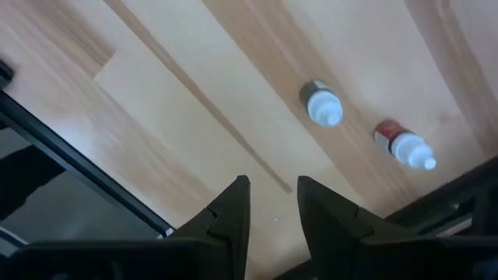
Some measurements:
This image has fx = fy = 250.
How far into the scene is the white cap located at (x=324, y=106), counting from the camera in centimeters?
The white cap located at (x=324, y=106) sits about 13.8 centimeters away.
Ignore everything else; how wide is the tiny bottle located at (x=403, y=143) in centimeters?
1.8 centimeters or so.
Set the gripper width for the white cap located at (x=324, y=106): how wide is it in centimeters?
Just about 2.1 centimeters.
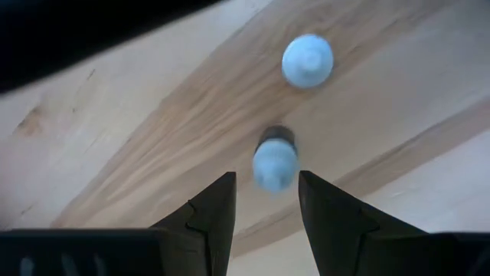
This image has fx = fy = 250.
How far into the scene is the small bottle located at (x=274, y=163), counting from the camera in centimeters?
The small bottle located at (x=274, y=163) sits about 10.9 centimeters away.
Ignore everything else; how wide is the small bottle located at (x=274, y=163) in centimeters?
2.1 centimeters or so.
